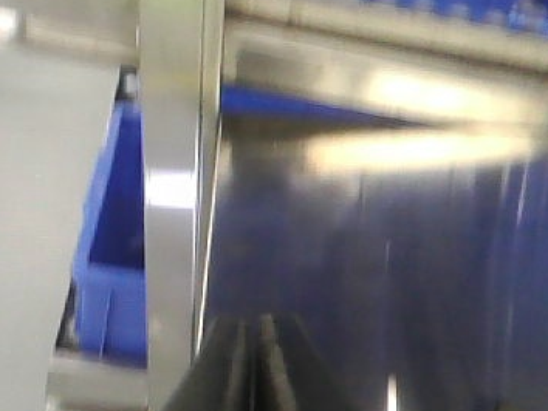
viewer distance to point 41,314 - 58 inches
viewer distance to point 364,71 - 24 inches
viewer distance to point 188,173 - 26 inches
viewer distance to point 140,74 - 23 inches
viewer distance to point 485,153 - 25 inches
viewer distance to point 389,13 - 25 inches
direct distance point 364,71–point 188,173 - 7 inches
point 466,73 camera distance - 25 inches
